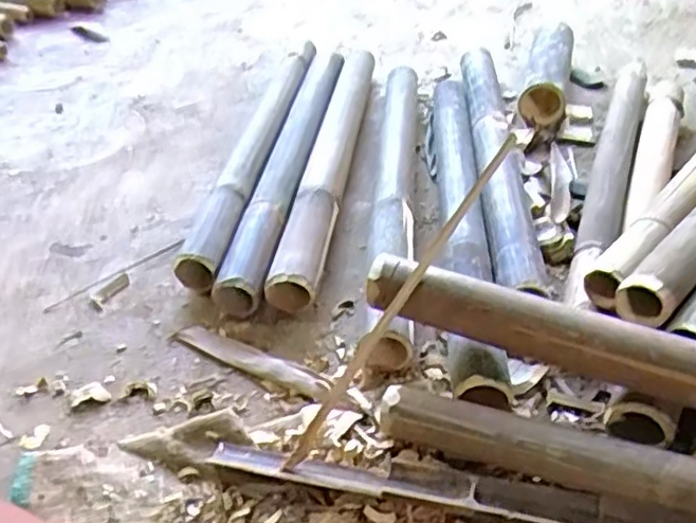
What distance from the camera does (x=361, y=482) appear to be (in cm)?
59.3

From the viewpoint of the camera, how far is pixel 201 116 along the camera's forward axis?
114.4 cm

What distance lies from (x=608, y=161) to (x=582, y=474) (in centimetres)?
47.8

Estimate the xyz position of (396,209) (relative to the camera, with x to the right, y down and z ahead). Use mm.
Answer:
(58, -63, 833)

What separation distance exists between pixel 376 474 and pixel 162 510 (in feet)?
0.615

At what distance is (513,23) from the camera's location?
1395 millimetres

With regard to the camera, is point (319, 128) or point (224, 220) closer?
point (224, 220)

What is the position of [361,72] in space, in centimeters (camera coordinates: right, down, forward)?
(2.2, -31.7, 116.5)

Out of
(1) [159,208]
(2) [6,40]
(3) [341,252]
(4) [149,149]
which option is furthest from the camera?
(2) [6,40]

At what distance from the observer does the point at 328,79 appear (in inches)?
43.56

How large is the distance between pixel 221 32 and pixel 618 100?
2.601 ft

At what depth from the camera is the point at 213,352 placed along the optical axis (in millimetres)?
737

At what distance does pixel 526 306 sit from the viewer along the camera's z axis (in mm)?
595

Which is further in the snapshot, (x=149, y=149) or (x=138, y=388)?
(x=149, y=149)

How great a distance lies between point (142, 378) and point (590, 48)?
100.1cm

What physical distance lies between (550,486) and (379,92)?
0.751m

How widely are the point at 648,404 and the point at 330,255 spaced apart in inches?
15.95

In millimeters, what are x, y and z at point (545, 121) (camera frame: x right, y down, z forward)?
(302, -215, 1062)

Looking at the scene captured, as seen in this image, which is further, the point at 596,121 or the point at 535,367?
the point at 596,121

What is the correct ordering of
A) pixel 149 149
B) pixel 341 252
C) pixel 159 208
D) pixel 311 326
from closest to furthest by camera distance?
pixel 311 326
pixel 341 252
pixel 159 208
pixel 149 149

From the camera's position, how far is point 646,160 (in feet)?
2.984

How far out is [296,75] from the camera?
1120 millimetres

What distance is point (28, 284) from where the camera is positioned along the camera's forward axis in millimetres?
828
